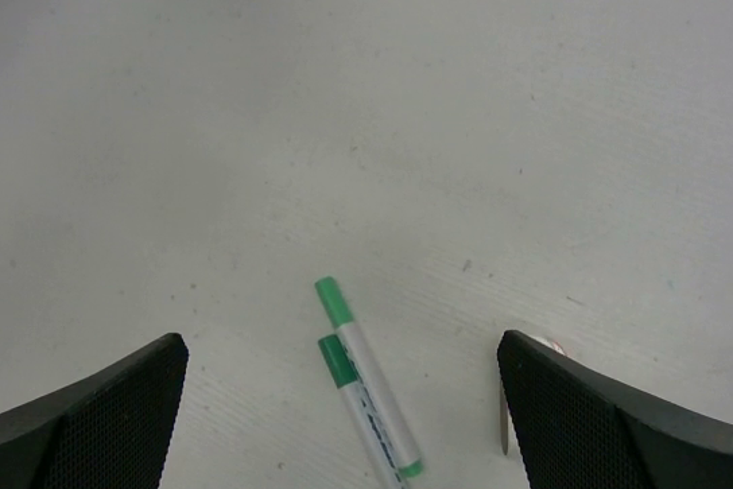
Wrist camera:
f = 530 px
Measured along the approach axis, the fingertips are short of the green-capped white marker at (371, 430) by 0.041 meters.
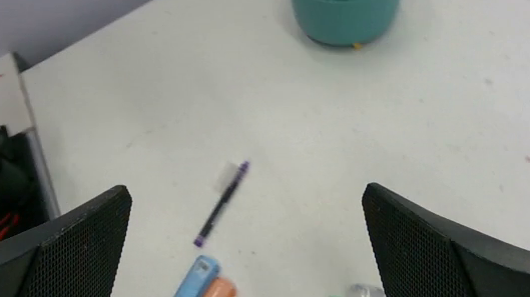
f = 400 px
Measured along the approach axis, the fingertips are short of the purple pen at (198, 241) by 0.110 meters.
